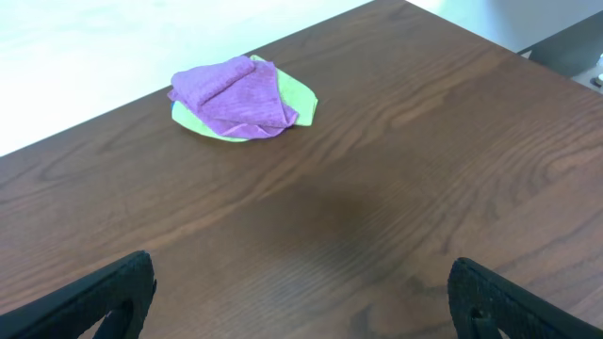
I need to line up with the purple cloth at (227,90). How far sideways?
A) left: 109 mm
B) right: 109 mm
A) left: 109 mm
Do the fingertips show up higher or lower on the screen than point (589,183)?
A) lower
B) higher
A) lower
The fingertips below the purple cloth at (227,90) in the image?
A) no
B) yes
B) yes
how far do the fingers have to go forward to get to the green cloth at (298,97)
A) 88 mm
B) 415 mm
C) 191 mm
B) 415 mm
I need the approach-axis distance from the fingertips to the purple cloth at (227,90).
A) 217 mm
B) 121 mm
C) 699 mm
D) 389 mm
D) 389 mm
